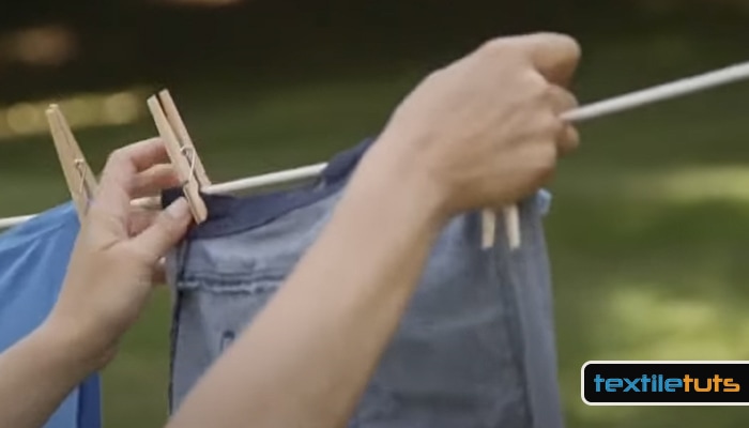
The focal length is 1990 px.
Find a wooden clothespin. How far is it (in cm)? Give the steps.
Location: (181, 152)
Edges: (158, 94), (204, 220)
Apparent size = sqrt((204 - 158)^2 + (220 - 94)^2) = 134 px
Physical size ≈ 8.0 cm
Depth = focal length * physical size / apparent size = 1990 * 8.0 / 134 = 118.8 cm
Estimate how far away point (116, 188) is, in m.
1.19
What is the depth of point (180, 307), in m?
1.17
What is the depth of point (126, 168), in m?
1.22
